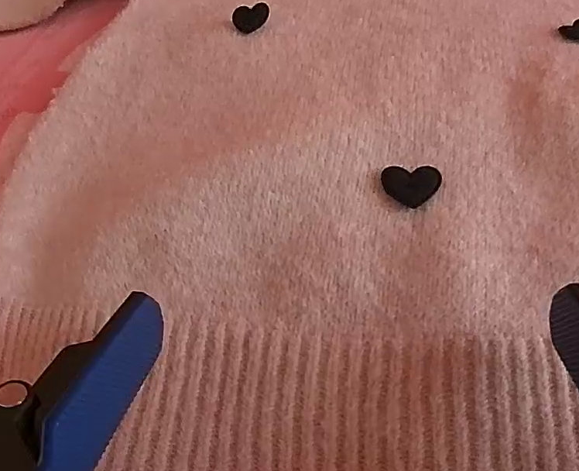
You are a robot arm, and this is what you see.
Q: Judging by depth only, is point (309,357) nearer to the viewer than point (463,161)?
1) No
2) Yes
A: 2) Yes
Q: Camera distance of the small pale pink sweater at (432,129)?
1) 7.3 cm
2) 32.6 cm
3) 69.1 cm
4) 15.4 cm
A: 4) 15.4 cm
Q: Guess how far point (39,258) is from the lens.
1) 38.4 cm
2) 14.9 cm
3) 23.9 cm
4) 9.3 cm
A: 2) 14.9 cm
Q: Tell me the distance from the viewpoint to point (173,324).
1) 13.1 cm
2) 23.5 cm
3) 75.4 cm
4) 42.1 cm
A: 1) 13.1 cm
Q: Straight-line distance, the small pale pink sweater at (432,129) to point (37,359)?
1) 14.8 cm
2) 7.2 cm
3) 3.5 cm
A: 1) 14.8 cm
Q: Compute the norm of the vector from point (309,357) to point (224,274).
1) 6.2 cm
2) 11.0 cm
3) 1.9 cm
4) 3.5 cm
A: 4) 3.5 cm
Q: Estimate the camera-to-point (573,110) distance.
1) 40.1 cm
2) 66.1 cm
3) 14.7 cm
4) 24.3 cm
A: 3) 14.7 cm
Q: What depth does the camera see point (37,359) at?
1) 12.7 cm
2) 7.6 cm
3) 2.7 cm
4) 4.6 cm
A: 1) 12.7 cm
